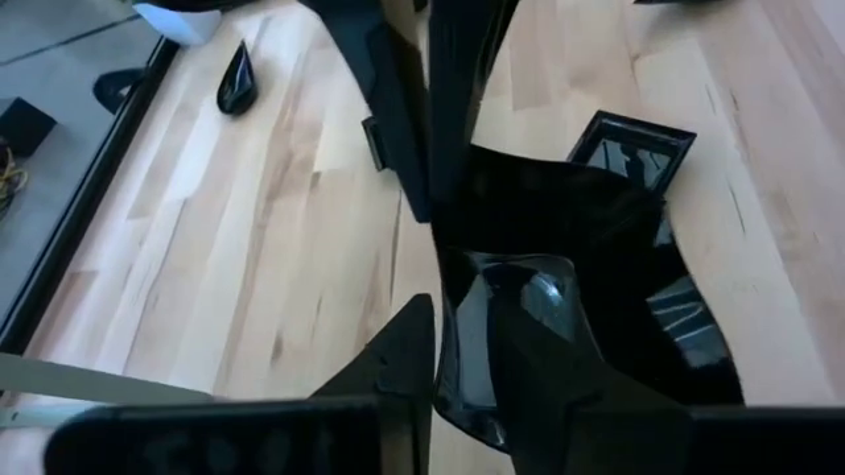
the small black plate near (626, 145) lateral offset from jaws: Right: 12 cm.
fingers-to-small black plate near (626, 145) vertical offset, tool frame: Up: 2 cm.
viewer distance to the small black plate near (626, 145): 27 cm.
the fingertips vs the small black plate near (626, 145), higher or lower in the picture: Lower.
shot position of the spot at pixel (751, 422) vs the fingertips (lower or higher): Lower.
